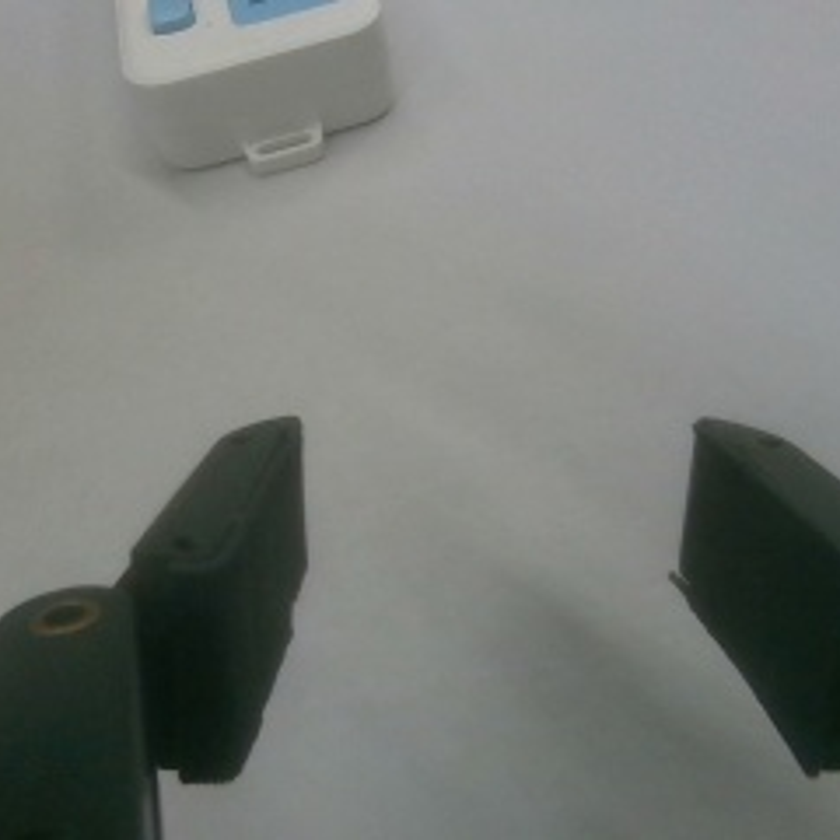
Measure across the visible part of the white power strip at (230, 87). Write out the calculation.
True span ~ 6.7 cm
Edge pixels: (131, 87), (390, 87)
Span in the image = 390 - 131 = 259 px
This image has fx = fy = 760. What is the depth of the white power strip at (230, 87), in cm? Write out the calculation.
Distance = focal length * true span / span in the image = 760 * 6.7 / 259 = 19.7 cm
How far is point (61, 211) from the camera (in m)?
0.212
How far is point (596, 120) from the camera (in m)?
0.209
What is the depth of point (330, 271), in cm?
18.8
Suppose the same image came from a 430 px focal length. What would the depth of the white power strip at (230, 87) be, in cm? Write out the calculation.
Distance = focal length * true span / span in the image = 430 * 6.7 / 259 = 11.1 cm
